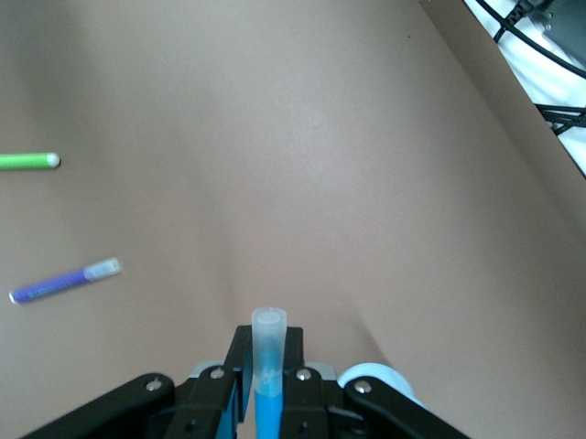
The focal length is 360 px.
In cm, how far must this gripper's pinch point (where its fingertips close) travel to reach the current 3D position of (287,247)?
21.8

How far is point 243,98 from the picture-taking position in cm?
41.3

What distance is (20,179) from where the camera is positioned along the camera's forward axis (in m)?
0.434

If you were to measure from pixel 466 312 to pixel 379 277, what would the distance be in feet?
0.295

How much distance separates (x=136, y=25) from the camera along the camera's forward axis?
0.449 metres

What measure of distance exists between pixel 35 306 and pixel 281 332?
393mm

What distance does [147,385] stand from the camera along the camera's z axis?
0.109 metres

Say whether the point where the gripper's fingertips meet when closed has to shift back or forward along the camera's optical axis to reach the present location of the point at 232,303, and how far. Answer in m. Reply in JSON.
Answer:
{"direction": "forward", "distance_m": 0.213}

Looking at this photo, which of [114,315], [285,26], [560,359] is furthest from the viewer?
[285,26]

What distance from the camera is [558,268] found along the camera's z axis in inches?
13.51

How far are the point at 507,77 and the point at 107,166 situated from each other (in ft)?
1.526

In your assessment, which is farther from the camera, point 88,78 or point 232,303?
point 88,78

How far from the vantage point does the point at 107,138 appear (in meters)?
0.428

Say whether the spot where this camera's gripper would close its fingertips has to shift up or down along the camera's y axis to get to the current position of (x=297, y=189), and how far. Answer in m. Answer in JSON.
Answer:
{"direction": "up", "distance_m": 0.094}

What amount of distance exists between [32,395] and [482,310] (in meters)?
0.489

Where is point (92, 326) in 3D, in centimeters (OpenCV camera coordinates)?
(-22.7, 11.8, 39.3)

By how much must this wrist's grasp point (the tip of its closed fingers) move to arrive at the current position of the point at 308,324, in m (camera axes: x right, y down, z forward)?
(0.024, 0.047, 0.200)

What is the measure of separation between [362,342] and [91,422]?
0.970 ft

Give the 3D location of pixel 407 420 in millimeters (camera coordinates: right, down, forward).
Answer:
(30, 54, 95)

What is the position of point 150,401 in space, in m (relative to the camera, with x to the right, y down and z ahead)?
(-0.042, 0.053, 0.103)

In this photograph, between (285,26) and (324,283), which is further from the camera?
(285,26)

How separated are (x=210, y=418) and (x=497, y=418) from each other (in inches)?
13.63

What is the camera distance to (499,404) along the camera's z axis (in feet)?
1.085

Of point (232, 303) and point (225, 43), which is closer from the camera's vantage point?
point (232, 303)

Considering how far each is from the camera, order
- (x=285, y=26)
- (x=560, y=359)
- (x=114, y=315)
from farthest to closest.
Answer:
(x=285, y=26)
(x=114, y=315)
(x=560, y=359)

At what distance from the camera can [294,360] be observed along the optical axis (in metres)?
0.128

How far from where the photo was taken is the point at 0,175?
0.439 metres
